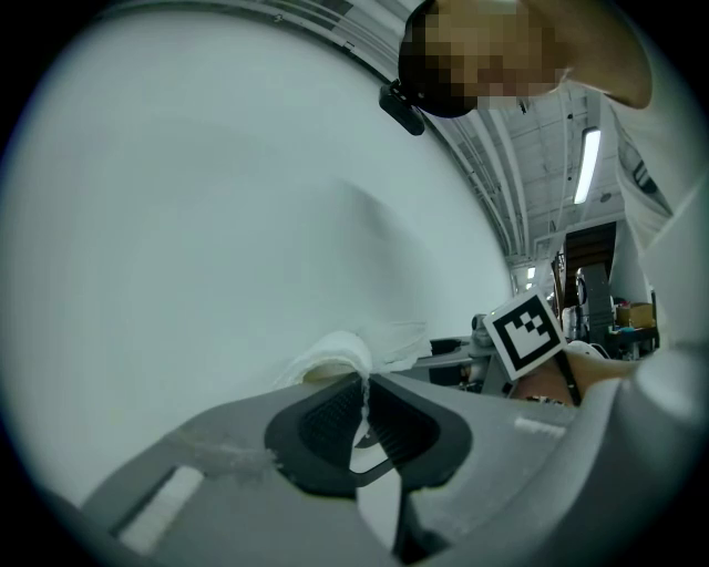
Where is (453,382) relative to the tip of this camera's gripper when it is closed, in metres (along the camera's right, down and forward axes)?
(0.089, 0.043, 0.030)

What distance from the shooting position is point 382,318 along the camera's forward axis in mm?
285

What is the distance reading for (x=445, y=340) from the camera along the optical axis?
231 millimetres

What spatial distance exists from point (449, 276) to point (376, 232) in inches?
13.20

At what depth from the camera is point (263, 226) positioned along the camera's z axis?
0.607 ft

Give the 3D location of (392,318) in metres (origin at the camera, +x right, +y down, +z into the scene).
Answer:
(0.067, 0.060, 0.301)

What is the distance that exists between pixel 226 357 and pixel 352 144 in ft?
1.504

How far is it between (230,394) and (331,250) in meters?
0.222

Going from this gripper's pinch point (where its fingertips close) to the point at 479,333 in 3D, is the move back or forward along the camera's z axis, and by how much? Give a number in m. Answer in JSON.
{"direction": "forward", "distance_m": 0.054}

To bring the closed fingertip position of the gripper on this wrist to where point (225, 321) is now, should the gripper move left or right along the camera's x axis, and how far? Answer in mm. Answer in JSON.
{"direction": "left", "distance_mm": 145}

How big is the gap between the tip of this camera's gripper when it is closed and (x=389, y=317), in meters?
0.193

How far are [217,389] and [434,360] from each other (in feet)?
0.751

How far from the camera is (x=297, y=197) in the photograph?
218 mm

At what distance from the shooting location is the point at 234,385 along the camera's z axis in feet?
0.458

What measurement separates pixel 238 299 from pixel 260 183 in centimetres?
15.6

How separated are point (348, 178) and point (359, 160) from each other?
0.086 metres

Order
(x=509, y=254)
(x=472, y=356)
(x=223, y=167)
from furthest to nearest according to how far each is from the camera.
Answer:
(x=509, y=254), (x=223, y=167), (x=472, y=356)

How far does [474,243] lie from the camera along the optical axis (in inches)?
33.91

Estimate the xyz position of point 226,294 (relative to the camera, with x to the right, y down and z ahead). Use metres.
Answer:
(-0.137, 0.009, 0.152)

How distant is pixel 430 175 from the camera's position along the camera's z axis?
0.596m

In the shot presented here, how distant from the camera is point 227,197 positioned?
0.160 metres

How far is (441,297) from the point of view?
0.440 meters

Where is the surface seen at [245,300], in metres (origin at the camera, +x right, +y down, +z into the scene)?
(-0.121, 0.016, 0.163)

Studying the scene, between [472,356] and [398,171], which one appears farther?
[398,171]

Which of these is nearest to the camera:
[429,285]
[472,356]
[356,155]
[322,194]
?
[472,356]

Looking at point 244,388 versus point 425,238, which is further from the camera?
point 425,238

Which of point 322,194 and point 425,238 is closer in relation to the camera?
point 322,194
